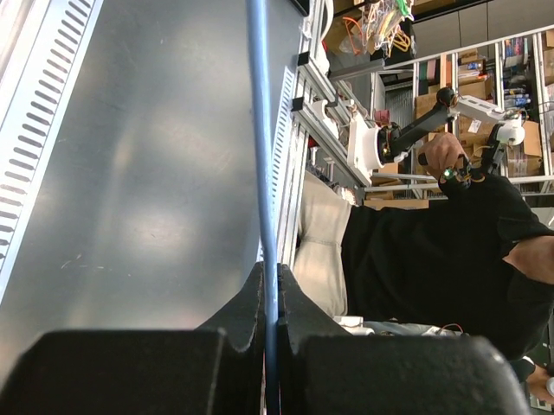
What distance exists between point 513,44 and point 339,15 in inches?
79.54

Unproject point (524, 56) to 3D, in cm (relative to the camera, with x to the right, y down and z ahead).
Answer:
(229.8, -144.3, 312.0)

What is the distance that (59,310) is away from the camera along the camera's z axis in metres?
0.302

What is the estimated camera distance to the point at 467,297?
85.4cm

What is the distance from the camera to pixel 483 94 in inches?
131.42

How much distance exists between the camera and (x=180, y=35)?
43.2 centimetres

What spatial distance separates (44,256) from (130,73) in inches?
8.29

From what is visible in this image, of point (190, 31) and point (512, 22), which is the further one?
point (512, 22)

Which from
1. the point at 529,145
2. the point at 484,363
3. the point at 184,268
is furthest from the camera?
the point at 529,145

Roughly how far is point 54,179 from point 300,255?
0.709 m

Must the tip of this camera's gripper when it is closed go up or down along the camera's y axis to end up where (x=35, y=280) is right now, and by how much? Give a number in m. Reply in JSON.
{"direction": "down", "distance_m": 0.041}

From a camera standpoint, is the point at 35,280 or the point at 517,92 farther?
the point at 517,92

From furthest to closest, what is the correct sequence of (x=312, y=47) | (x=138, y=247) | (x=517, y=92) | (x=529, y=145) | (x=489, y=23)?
1. (x=489, y=23)
2. (x=517, y=92)
3. (x=529, y=145)
4. (x=312, y=47)
5. (x=138, y=247)

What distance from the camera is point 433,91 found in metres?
3.740

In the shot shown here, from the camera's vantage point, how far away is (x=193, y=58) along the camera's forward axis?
0.450m

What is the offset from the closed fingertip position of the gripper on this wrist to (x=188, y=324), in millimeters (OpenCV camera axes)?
(-16, 4, -82)

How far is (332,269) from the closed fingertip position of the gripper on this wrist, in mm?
839

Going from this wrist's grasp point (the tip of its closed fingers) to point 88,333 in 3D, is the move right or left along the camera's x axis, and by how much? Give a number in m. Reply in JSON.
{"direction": "left", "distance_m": 0.017}

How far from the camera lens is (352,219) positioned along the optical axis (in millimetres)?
1059

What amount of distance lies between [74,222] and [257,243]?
0.299m

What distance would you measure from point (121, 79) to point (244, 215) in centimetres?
25.9

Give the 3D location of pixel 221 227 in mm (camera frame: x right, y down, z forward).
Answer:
(-83, 25, 490)

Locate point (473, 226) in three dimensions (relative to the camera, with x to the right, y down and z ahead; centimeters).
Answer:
(51.6, 4.3, 88.7)

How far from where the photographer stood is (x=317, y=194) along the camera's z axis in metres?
1.019

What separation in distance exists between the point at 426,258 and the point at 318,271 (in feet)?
0.965

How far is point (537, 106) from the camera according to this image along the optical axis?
2997 millimetres
